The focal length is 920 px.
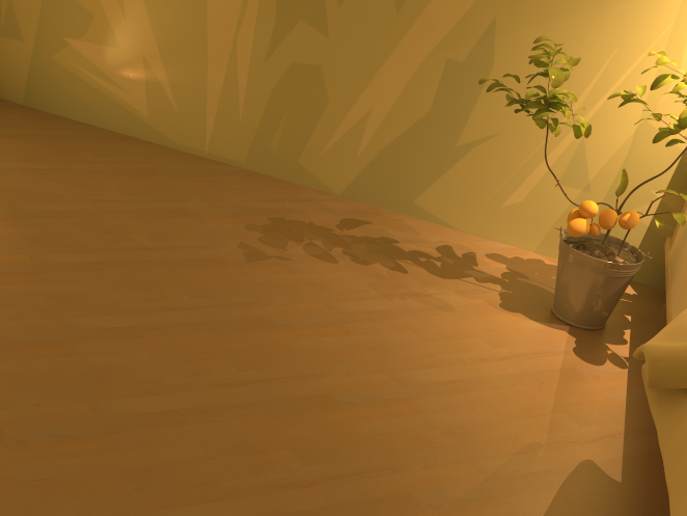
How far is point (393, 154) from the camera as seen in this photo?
353 cm

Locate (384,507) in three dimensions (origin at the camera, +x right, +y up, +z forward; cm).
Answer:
(9, -52, 195)

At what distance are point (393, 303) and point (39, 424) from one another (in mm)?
1228

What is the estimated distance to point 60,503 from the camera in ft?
5.76

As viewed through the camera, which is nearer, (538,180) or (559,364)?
(559,364)

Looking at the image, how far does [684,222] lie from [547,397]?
698mm

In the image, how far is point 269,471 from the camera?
198 centimetres

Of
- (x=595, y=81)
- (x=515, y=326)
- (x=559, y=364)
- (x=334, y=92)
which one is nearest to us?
(x=559, y=364)

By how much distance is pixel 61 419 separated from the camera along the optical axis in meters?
1.99

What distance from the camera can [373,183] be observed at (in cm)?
360

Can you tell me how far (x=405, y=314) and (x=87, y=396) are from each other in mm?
1065

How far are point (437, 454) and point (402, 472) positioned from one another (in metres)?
0.13

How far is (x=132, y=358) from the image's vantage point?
2.28 meters

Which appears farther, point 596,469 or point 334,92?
point 334,92

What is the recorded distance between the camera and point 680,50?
123 inches

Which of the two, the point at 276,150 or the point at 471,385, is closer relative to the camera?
the point at 471,385

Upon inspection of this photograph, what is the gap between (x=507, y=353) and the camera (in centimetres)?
270

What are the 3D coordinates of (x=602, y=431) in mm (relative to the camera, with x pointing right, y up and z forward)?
(662, -444, 2411)

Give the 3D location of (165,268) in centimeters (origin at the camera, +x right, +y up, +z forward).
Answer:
(-54, -3, 277)

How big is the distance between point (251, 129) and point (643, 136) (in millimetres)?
1467

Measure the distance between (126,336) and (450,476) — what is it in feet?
2.94

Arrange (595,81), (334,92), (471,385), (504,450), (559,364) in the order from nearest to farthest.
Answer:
(504,450)
(471,385)
(559,364)
(595,81)
(334,92)

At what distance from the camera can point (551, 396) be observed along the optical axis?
2.53 metres
